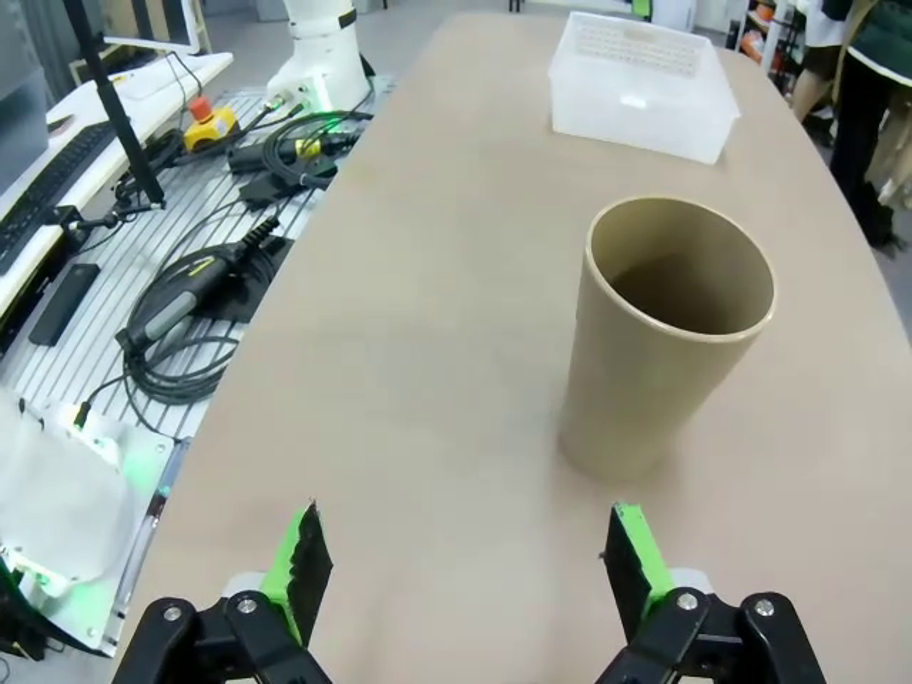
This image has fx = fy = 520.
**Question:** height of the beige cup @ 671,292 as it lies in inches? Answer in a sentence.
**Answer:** It's 6.2 inches tall.

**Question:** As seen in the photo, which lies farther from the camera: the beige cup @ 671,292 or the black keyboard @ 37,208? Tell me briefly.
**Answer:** The black keyboard, by depth.

